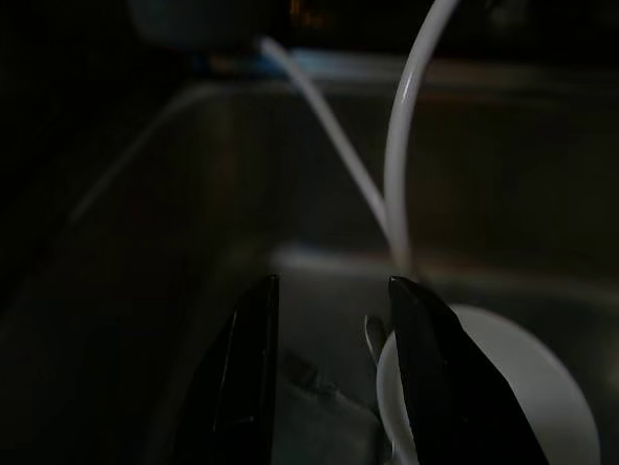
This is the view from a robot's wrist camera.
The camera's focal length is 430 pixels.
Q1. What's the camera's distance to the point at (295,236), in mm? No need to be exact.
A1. 403 millimetres

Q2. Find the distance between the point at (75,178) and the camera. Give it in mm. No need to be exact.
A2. 214 millimetres

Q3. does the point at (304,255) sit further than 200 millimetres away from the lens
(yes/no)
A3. Yes

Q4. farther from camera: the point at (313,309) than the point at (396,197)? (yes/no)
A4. Yes

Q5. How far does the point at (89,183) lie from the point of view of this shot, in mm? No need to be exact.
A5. 222 millimetres

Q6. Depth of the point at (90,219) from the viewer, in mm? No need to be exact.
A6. 220 millimetres

